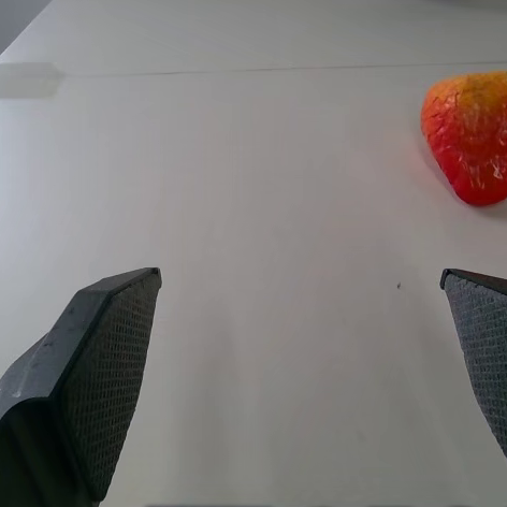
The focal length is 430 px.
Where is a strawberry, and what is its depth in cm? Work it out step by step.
Location: (479, 131)
Endpoints: (471, 74), (493, 204)
Size in pixels = sqrt((493 - 471)^2 + (204 - 74)^2) = 132 px
Actual size: about 6.5 cm
Depth = focal length * actual size / size in pixels = 430 * 6.5 / 132 = 21.2 cm
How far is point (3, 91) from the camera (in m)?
0.323
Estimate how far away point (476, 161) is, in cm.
20.4
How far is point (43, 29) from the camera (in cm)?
41.1
